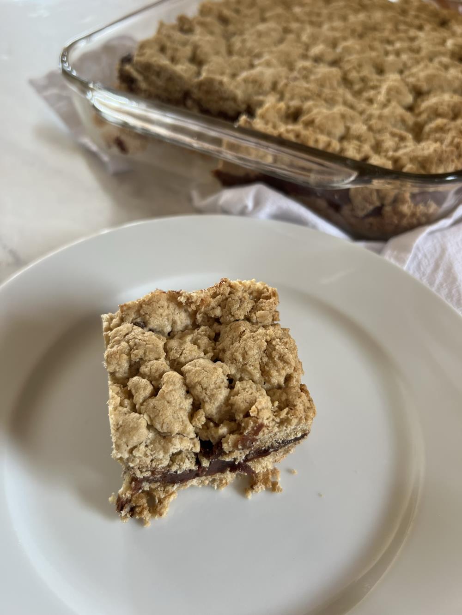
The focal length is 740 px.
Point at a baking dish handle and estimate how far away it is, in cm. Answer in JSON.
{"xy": [221, 140], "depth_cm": 41.0}
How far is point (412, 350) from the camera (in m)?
0.358
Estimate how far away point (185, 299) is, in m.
0.331
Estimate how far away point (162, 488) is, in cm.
32.0
